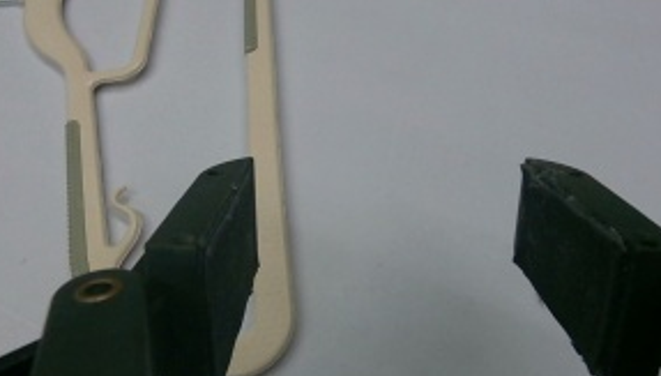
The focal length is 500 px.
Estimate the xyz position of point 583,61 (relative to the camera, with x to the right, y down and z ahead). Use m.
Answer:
(0.117, -0.059, 0.225)

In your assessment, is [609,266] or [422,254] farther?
[422,254]

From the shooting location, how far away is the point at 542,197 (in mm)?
87

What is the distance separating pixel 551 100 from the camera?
0.688 ft

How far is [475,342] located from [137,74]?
0.19m

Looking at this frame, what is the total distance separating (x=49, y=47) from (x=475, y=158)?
0.22 m

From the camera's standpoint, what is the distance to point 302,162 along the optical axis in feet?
0.64

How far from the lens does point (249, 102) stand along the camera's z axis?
22.0cm

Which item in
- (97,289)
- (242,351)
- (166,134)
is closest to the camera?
(97,289)

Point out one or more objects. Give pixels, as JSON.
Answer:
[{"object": "hanger", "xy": [266, 116]}]

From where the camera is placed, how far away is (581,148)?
19.3 centimetres

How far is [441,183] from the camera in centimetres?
18.6

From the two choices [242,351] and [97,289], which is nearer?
[97,289]

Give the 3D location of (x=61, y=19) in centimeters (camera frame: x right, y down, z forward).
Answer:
(-14.6, -9.1, 27.0)

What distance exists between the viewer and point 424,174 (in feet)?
0.62

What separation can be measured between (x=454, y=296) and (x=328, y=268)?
42 mm

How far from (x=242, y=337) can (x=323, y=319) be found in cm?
2.5

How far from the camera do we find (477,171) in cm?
18.9
